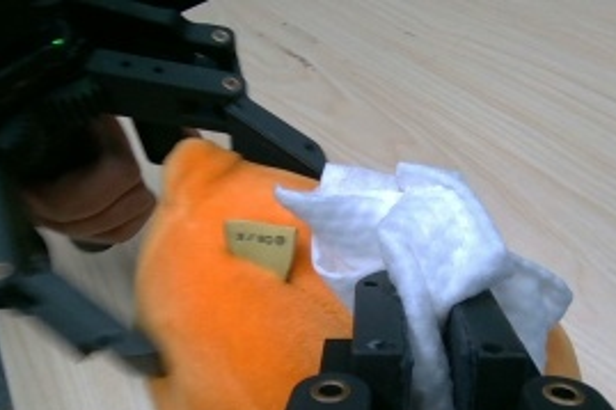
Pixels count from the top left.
required jaw opening for the small yellow tag: 10 millimetres
greater camera distance (the crumpled white wipe, the small yellow tag): the small yellow tag
